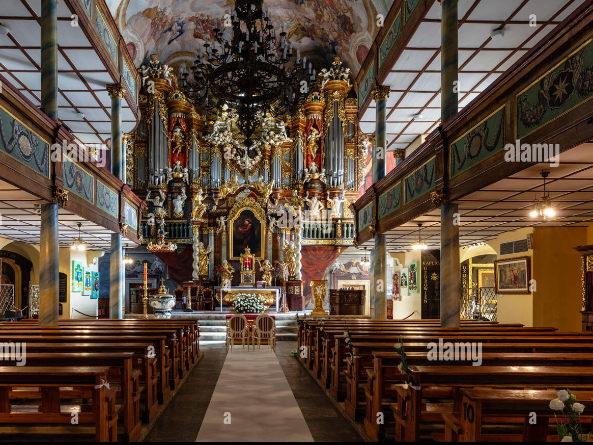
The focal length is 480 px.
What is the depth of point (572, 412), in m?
2.135
